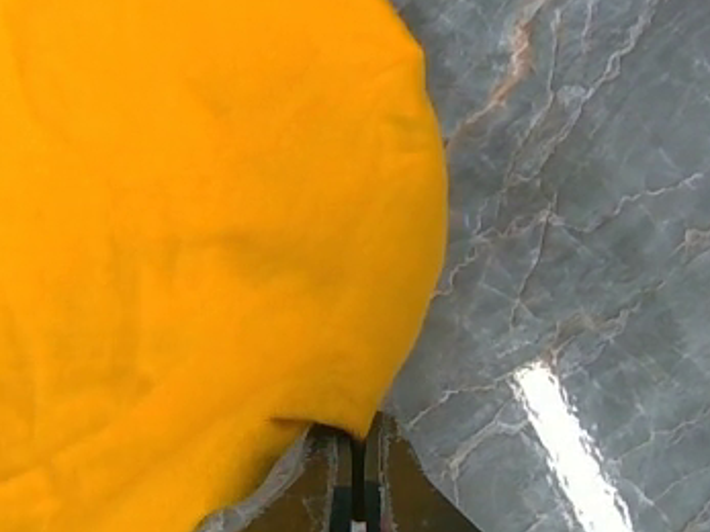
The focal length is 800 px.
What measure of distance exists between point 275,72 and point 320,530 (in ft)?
0.794

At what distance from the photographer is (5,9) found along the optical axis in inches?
13.34

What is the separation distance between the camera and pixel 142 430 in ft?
0.971

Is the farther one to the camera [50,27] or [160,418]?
[50,27]

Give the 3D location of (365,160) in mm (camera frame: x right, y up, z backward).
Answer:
(4, 37, -287)

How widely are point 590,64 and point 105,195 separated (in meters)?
0.194

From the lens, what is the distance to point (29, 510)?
0.998 ft

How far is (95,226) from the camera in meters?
0.316

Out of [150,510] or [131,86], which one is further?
[131,86]

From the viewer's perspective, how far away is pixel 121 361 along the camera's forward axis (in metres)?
0.304

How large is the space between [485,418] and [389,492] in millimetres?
206

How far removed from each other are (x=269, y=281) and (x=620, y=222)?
0.437 feet

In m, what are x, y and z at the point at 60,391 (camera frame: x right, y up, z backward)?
(-0.113, -0.049, -0.307)

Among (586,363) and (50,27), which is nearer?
(586,363)

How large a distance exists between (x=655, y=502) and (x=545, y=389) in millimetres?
58

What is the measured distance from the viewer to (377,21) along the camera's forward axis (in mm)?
297

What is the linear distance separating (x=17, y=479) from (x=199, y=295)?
0.103 metres

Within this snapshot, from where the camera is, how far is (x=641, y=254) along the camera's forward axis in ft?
0.978

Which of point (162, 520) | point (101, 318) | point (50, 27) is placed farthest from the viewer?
point (50, 27)

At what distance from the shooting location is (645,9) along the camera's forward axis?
30.7cm

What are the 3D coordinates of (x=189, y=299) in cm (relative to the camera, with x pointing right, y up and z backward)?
(-6.2, -1.3, -30.1)

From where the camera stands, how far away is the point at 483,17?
0.315 m

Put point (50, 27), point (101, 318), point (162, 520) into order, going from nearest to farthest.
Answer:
point (162, 520), point (101, 318), point (50, 27)
